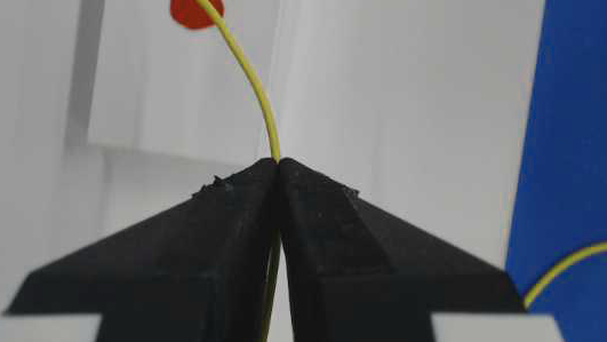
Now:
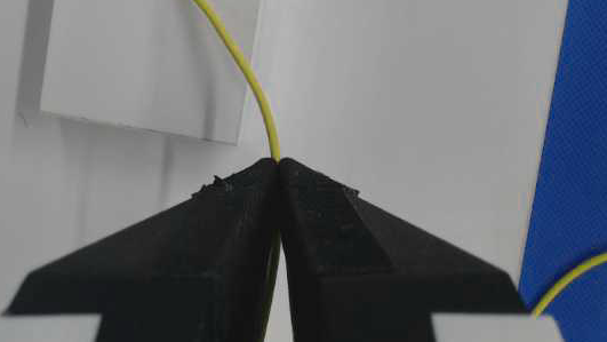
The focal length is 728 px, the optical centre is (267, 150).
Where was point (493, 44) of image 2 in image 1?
[475, 69]
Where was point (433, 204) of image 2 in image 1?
[430, 210]
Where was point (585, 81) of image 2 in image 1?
[558, 99]
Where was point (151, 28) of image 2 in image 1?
[182, 69]
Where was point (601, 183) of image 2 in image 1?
[577, 187]
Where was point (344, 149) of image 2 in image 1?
[350, 165]
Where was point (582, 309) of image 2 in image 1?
[566, 298]
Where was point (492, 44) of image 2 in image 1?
[474, 69]
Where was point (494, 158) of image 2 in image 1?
[481, 168]
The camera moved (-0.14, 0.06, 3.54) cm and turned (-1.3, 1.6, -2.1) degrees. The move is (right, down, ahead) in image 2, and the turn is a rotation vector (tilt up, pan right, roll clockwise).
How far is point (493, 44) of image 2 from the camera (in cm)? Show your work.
In image 1: (475, 69)
Lens distortion: small
With the camera's turn undone = (475, 69) rotated by (1.3, -1.6, 2.1) degrees = (457, 60)
Parallax in x = 457 − 493 = -36 px
Pixels from centre = 457 − 267 = 190 px
Depth = (focal length × move right − pixels from centre × move ahead) / parallax = (728 × (-0.14) − 190 × 3.54) / (-36) = (-101.92 − 672.6) / (-36) = -774.52 / (-36) = 21.5 cm
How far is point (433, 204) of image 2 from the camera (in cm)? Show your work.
In image 1: (430, 210)
Lens distortion: small
With the camera's turn undone = (430, 210) rotated by (1.3, -1.6, 2.1) degrees = (407, 199)
Parallax in x = 407 − 433 = -26 px
Pixels from centre = 407 − 267 = 140 px
Depth = (focal length × move right − pixels from centre × move ahead) / parallax = (728 × (-0.14) − 140 × 3.54) / (-26) = (-101.92 − 495.6) / (-26) = -597.52 / (-26) = 23.0 cm
